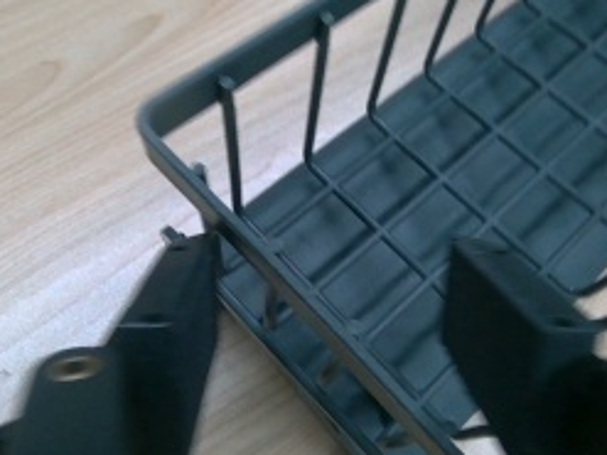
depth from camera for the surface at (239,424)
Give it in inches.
6.8 in

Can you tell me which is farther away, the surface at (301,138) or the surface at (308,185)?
the surface at (301,138)

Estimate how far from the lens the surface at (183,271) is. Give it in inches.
3.4 in

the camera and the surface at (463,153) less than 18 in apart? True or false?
true

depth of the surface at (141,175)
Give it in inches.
8.2 in

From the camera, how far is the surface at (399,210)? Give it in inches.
7.3 in

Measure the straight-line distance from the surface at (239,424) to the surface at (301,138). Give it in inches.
4.5 in

